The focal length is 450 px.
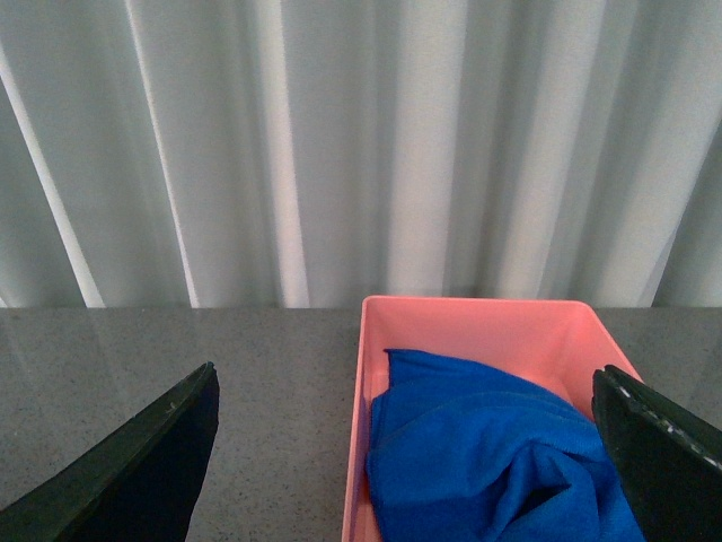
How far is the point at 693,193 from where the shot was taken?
0.598m

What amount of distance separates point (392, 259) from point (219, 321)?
25.8 cm

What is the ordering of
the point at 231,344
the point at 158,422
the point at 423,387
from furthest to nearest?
1. the point at 231,344
2. the point at 423,387
3. the point at 158,422

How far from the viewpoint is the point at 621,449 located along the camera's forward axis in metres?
0.089

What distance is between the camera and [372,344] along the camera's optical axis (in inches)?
20.63

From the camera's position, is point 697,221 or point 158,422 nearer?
point 158,422

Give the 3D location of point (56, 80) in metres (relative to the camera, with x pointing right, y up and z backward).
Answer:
(-0.350, 0.225, -0.511)

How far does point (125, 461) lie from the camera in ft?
0.228

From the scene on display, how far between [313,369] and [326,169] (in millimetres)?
251

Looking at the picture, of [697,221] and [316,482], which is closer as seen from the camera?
[316,482]

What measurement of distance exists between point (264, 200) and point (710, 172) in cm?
58.7

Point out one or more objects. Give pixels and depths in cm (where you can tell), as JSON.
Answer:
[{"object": "blue towel", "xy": [485, 453], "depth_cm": 37.7}, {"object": "pink bin", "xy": [474, 322]}]

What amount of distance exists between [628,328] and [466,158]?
327 millimetres

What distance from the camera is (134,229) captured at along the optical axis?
0.627 meters

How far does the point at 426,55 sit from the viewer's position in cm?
49.4

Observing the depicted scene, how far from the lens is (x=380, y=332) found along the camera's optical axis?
0.520m

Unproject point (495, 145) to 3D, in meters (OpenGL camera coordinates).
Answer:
(0.170, 0.166, -0.565)

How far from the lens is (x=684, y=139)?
533 millimetres
